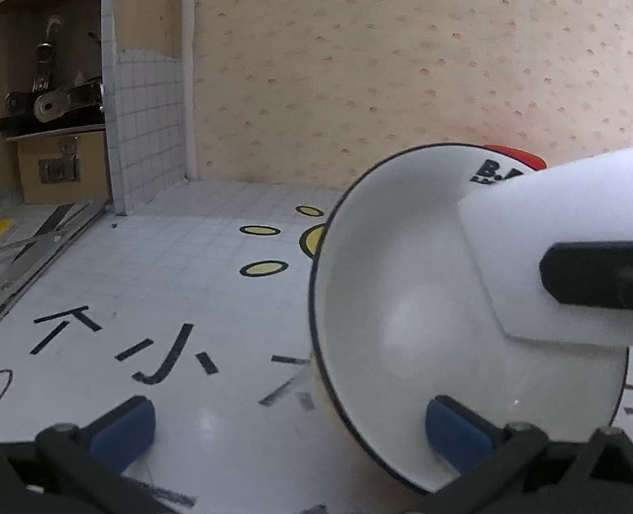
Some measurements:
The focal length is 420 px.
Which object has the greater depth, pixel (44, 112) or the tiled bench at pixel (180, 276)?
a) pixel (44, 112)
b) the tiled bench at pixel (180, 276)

a

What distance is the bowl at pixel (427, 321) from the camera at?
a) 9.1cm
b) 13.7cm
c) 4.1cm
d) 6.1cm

b

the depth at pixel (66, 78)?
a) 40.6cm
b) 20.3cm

a

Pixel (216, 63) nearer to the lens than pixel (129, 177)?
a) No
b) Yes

a

